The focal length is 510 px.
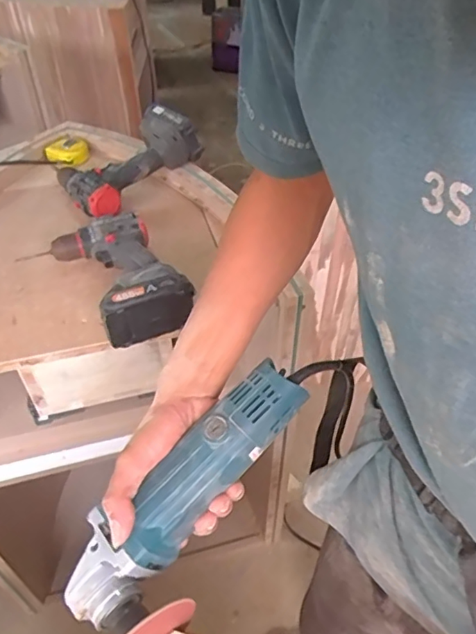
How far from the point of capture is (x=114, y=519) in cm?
40.0

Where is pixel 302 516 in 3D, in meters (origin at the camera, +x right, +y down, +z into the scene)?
(0.170, 0.524, 1.358)

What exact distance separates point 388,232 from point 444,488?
173 mm

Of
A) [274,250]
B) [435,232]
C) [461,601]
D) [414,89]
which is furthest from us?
[274,250]

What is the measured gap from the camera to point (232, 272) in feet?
1.525

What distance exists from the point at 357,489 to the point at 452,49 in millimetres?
369

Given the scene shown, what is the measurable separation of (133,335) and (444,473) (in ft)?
1.468

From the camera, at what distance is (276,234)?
466 mm

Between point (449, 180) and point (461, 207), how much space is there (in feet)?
0.039

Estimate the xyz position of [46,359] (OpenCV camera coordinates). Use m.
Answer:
(-0.252, 0.056, 0.686)

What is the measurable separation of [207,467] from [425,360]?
217mm

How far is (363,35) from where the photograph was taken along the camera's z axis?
0.211 metres

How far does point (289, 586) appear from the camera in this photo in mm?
1323

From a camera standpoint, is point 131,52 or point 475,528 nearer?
point 475,528

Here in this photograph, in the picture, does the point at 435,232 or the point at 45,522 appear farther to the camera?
the point at 45,522

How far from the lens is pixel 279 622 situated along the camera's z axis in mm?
1254

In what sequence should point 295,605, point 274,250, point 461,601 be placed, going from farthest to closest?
point 295,605
point 274,250
point 461,601

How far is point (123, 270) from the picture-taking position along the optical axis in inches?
30.59

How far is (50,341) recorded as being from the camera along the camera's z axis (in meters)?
0.694

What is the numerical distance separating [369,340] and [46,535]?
4.386ft

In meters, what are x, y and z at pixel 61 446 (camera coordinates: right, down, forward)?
(-0.280, 0.205, 0.828)

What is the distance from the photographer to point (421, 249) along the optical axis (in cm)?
23.5

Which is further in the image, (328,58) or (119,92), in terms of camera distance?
(119,92)
